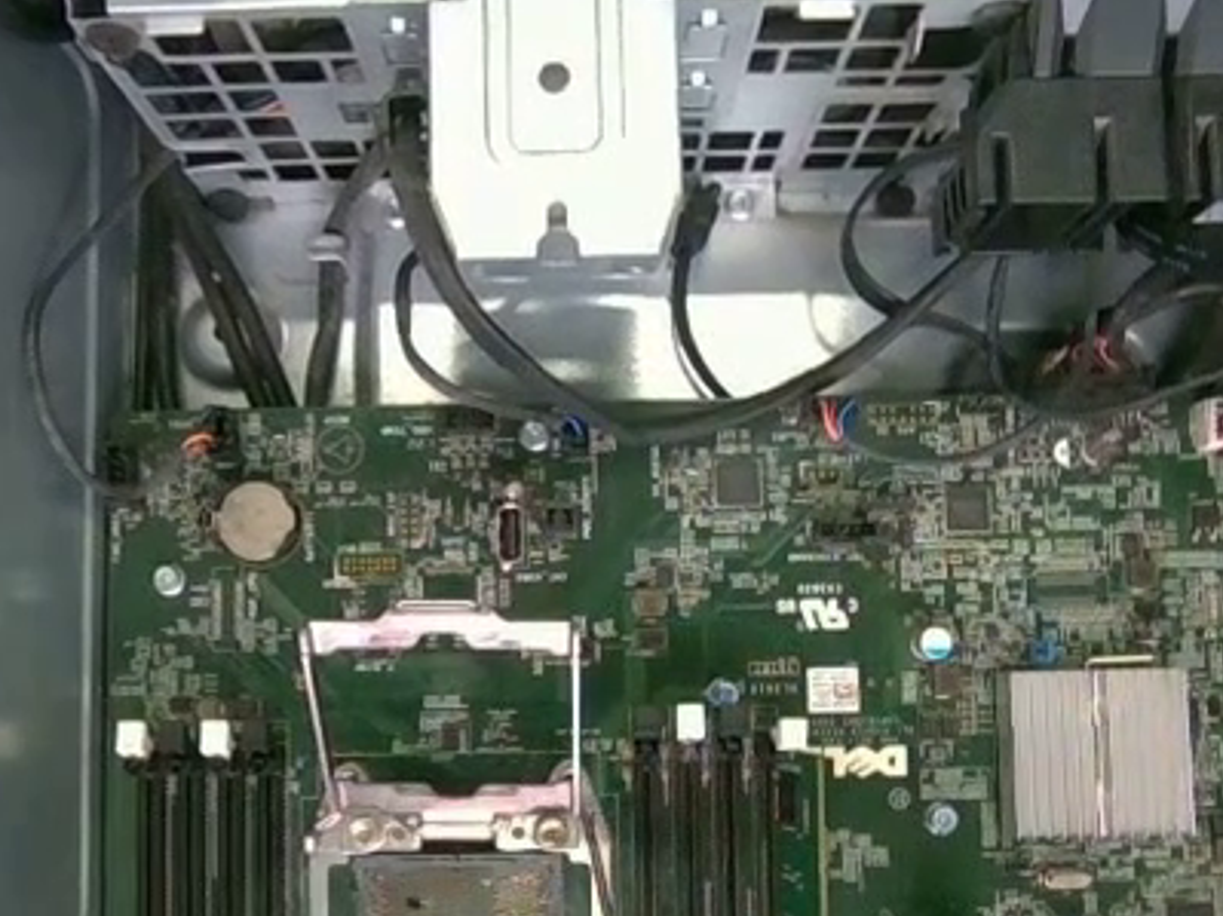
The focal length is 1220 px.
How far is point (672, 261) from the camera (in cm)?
32.6
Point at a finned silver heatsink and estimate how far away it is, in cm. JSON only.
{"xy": [1101, 739], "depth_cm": 29.5}
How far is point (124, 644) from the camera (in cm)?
31.0
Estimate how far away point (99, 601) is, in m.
0.309
